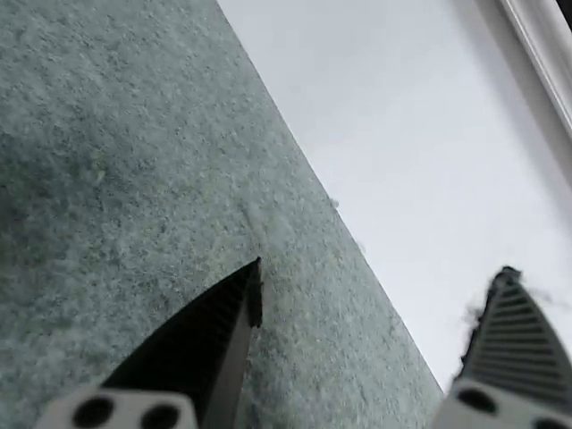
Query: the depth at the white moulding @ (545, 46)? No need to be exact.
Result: 0.33 m
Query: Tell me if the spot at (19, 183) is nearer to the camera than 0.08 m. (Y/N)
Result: N
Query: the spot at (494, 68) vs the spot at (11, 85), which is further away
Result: the spot at (494, 68)
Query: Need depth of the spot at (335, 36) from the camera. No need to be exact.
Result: 0.41 m
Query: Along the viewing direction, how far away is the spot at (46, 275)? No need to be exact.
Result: 0.17 m
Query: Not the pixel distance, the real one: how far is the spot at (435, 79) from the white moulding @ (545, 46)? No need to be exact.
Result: 0.09 m
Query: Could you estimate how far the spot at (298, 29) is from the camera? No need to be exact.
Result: 0.42 m
